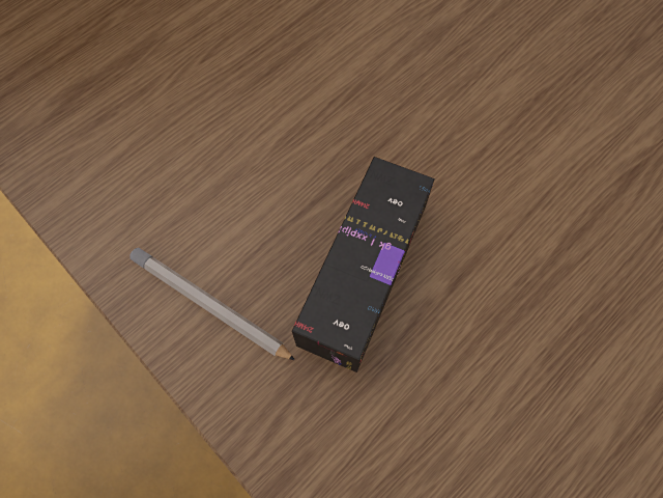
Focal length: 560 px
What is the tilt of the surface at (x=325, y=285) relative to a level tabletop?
0 deg
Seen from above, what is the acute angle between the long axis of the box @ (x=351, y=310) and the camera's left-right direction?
66 deg
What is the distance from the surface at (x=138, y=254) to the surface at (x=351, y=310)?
17.3 centimeters
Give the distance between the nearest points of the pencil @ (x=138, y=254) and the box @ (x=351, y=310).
0.6 centimeters
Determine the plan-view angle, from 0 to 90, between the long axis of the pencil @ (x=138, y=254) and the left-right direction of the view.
33 deg
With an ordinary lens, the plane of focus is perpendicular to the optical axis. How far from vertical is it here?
68 deg
